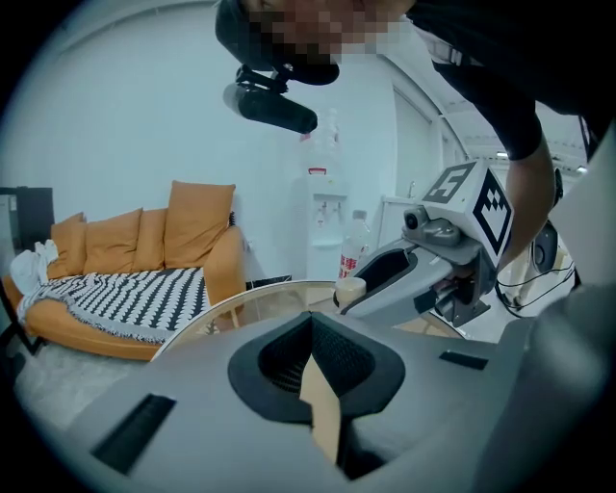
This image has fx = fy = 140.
I want to know how far pixel [259, 146] is from the camera. Report lengths in mm. Format: JSON
Answer: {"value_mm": 893}
Work out whether pixel [205, 276] or pixel [253, 137] is the more distant one. Format: JSON
Answer: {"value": "pixel [253, 137]"}
How far apart, point to point, are pixel [253, 137] and pixel [400, 128]? Report lengths in mm. Format: JSON
Answer: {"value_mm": 2064}
How far away does pixel [400, 128] sit from the point where this was shot? Report lengths in mm. Format: JSON
Answer: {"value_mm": 1549}
Is pixel [275, 212] nearer to the camera than pixel [350, 237], or the other way round? Format: JSON
Answer: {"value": "pixel [350, 237]"}
Tell me the distance between the camera and pixel [259, 208]. Report lengths in mm. Format: JSON
Answer: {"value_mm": 1014}
